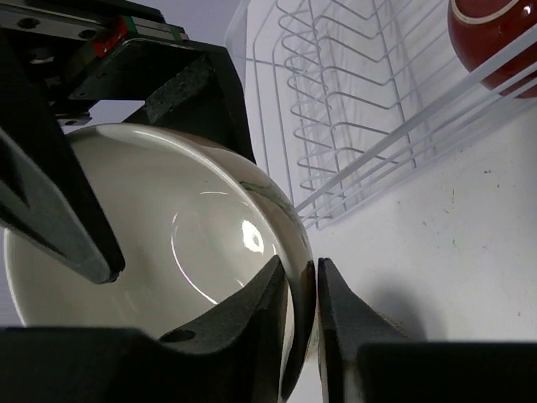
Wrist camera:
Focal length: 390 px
what sideways move puts the gripper in line with the red bowl at [492, 8]? -> 107mm to the right
Relative to the gripper, is the dish rack at [361, 93] on the left? Write 1 for yes and 0 for no. -> 0
Could you estimate how far the dish rack at [361, 93] is from the camera? -> ~468mm
In gripper-forward terms, how far away is the red bowl at [492, 8] from the tips? -> ~163mm
